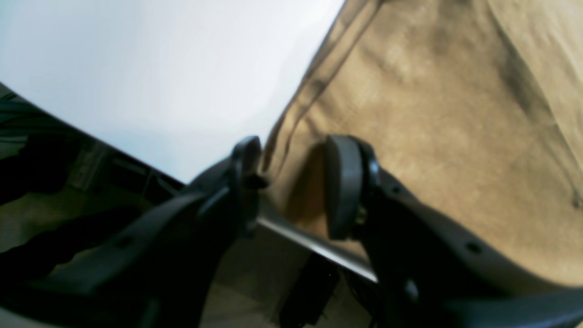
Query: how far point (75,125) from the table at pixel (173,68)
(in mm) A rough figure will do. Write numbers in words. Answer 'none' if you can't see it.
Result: Fifty millimetres.
